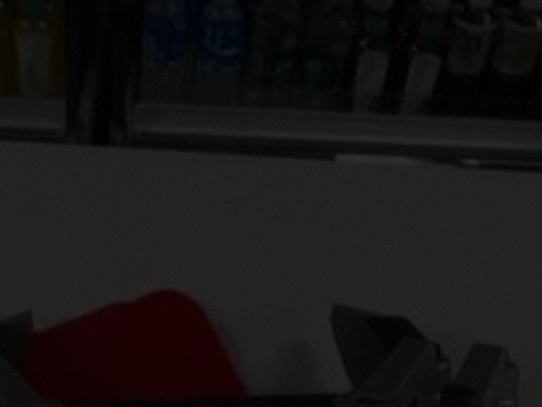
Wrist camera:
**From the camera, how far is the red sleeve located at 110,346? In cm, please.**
22.1 cm

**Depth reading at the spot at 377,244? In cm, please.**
27.8 cm

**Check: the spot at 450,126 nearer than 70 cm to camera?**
no

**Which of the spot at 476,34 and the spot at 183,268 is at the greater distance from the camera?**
the spot at 476,34

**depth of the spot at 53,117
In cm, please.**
108.8 cm

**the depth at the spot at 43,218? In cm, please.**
26.7 cm

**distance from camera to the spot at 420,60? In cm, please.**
114.0 cm

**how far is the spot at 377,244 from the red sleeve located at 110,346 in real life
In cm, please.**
10.4 cm

